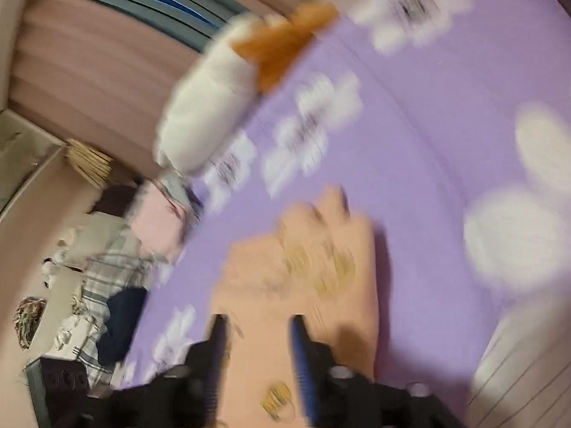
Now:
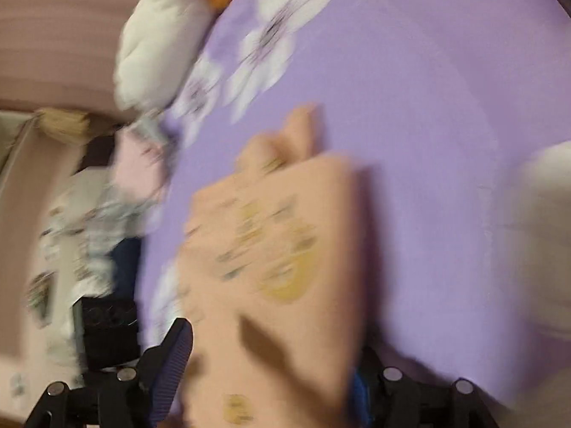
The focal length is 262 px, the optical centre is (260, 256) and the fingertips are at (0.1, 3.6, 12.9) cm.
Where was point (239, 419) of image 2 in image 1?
[275, 405]
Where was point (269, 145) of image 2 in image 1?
[310, 206]
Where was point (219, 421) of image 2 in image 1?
[247, 416]
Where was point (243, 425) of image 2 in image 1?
[278, 410]
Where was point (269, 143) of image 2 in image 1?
[309, 205]
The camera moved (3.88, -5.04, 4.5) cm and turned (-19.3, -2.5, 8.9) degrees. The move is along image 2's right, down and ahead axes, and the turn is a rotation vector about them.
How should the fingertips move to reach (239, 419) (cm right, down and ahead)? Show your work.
In image 1: (275, 405)
Lens distortion: significant, but it mostly cancels in the depth
Without the rotation = (275, 405) rotated by (19.3, 2.5, -8.9) degrees = (298, 300)
Shift in y = 300 − 419 = -119 px
Pixels from centre = 300 − 256 = 44 px
Depth = (focal length × move down − pixels from centre × move ahead) / shift = (262 × (-5.04) − 44 × 4.5) / (-119) = (-1320.48 − 198) / (-119) = -1518.48 / (-119) = 12.8 cm
Right of the camera ≈ -1.2 cm
Down from the camera ≈ 9.3 cm
Offset = (right, down, depth) − fingertips = (-1.2, 9.3, 12.8) − (0.1, 3.6, 12.9) = (-1.3, 5.7, -0.1) cm
Would the fingertips close on that exact spot? no
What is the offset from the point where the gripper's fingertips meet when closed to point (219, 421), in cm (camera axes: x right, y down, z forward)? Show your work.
In image 1: (247, 416)
Lens distortion: significant, but it mostly cancels in the depth
Without the rotation = (247, 416) rotated by (19.3, 2.5, -8.9) degrees = (275, 312)
Shift in y = 312 − 421 = -109 px
Pixels from centre = 312 − 256 = 56 px
Depth = (focal length × move down − pixels from centre × move ahead) / shift = (262 × (-5.04) − 56 × 4.5) / (-109) = (-1320.48 − 252) / (-109) = -1572.48 / (-109) = 14.4 cm
Right of the camera ≈ -2.7 cm
Down from the camera ≈ 10.7 cm
Offset = (right, down, depth) − fingertips = (-2.7, 10.7, 14.4) − (0.1, 3.6, 12.9) = (-2.8, 7.1, 1.5) cm
Would the fingertips close on that exact spot? no
